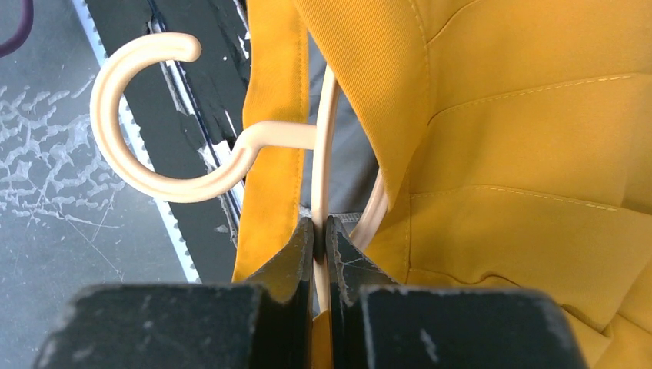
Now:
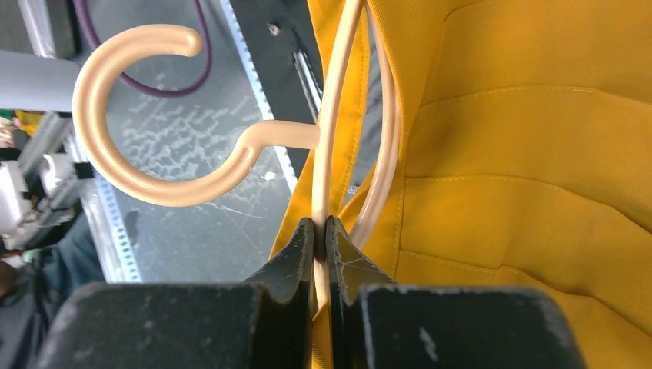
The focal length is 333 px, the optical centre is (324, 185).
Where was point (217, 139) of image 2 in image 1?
[56, 130]
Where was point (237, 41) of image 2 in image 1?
[78, 6]
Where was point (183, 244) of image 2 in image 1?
[15, 267]
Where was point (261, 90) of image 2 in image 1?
hidden
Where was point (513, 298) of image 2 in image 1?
on the gripper
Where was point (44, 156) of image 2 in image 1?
out of view
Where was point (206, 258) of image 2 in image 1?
[48, 284]
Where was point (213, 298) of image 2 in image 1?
on the gripper
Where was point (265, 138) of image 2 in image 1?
moved
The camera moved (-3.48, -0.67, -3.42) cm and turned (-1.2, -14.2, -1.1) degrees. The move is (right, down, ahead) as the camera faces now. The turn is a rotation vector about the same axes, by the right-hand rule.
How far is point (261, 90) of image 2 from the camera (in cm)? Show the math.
In image 1: hidden, so can't triangulate
Depth by eye ≈ 31.6 cm
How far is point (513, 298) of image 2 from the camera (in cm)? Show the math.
In image 1: it moves with the camera, so can't triangulate
Depth by eye ≈ 3.3 cm
